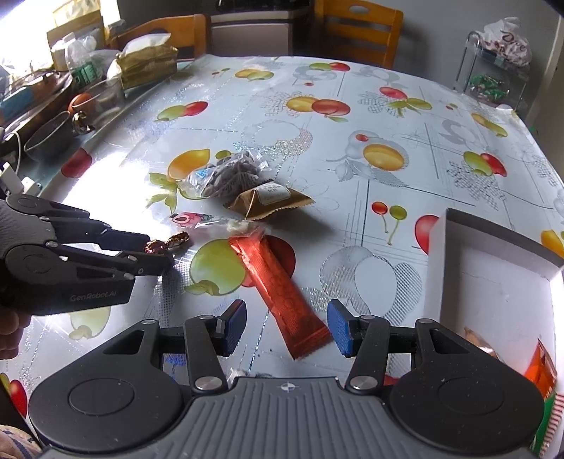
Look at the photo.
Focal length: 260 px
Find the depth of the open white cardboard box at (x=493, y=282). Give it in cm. 19.8
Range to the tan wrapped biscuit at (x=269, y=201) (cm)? 22.2
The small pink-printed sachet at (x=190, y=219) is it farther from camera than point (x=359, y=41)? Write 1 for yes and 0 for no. 0
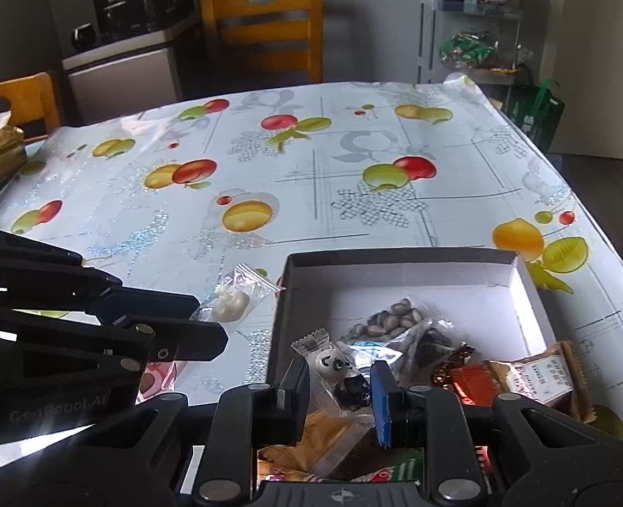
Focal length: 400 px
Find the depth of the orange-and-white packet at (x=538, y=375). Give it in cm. 20.3
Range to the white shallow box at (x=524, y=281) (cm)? 29.0
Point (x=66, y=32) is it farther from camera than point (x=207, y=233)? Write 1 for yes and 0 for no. 1
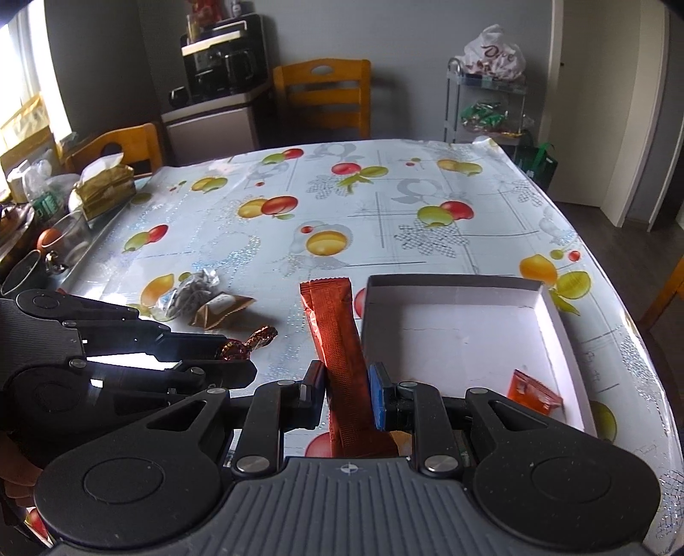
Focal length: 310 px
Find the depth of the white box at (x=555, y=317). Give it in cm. 26.5
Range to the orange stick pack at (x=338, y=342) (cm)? 15.3
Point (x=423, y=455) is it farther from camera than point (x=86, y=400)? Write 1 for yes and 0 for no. 0
